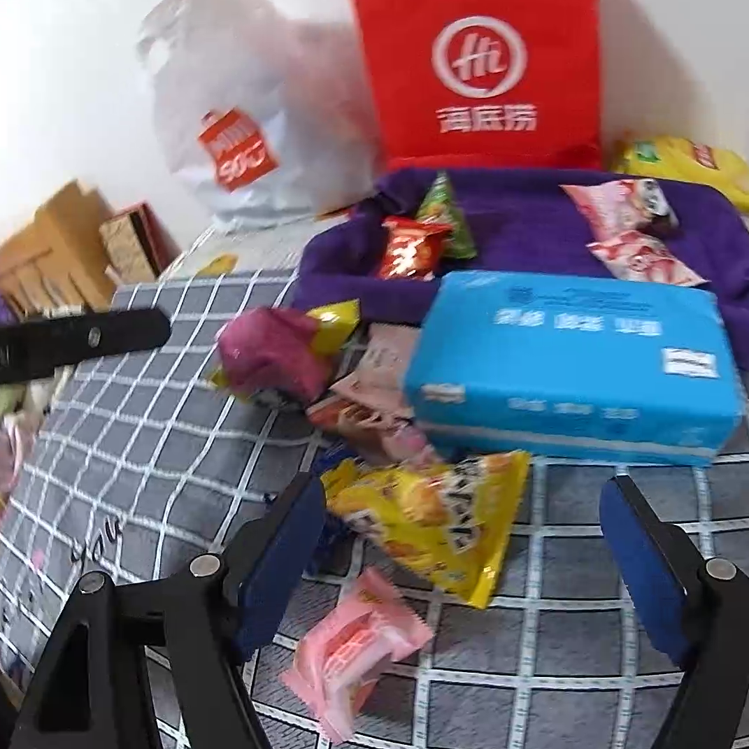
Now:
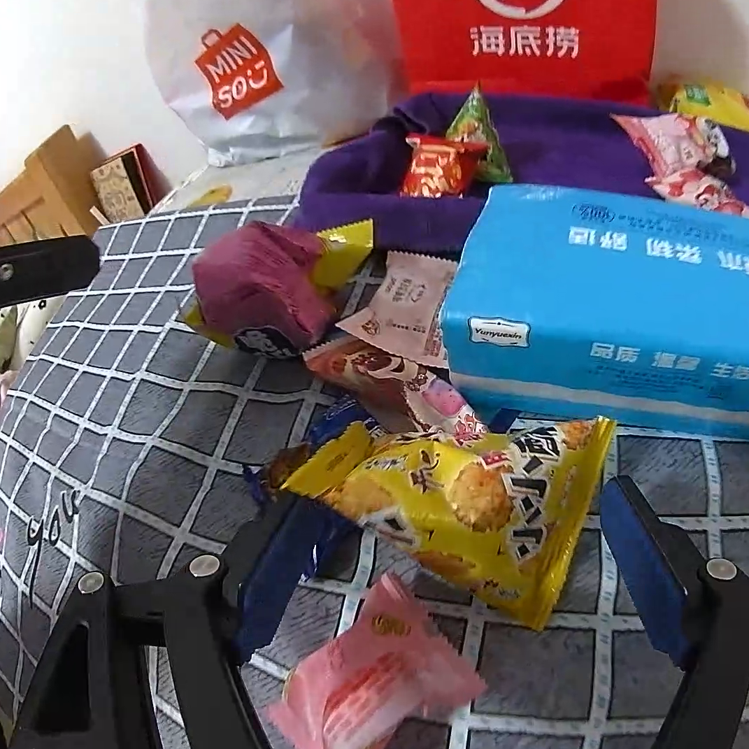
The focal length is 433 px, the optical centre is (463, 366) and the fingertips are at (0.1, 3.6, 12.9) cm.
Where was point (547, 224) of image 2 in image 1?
[482, 307]
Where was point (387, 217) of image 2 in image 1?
[369, 296]
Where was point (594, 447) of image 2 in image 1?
[513, 472]
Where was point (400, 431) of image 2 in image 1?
[379, 464]
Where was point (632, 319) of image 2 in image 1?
[541, 378]
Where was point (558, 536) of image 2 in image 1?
[491, 537]
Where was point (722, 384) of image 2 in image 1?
[615, 423]
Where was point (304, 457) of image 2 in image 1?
[309, 484]
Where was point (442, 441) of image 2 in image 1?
[405, 469]
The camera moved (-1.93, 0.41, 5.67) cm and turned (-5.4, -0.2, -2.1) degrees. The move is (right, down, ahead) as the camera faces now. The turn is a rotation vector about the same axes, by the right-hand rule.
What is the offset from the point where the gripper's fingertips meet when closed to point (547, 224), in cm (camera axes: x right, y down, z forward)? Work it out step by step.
Same point in image 1: (482, 307)
Lens distortion: too large to triangulate
Depth ≈ 15.3 cm
Right of the camera ≈ 3.1 cm
Down from the camera ≈ -5.3 cm
From the fingertips = (right, down, depth) - fingertips = (3.1, -5.3, 15.3) - (0.1, 3.6, 12.9) = (3.0, -8.9, 2.4) cm
Is that point where the fingertips would close? no
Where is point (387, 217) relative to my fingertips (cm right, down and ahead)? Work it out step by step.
Same point in image 1: (369, 296)
Lens distortion: too large to triangulate
Depth ≈ 21.7 cm
Right of the camera ≈ -4.0 cm
Down from the camera ≈ -7.9 cm
From the fingertips = (right, down, depth) - fingertips = (-4.0, -7.9, 21.7) - (0.1, 3.6, 12.9) = (-4.1, -11.5, 8.8) cm
Is that point where the fingertips would close? no
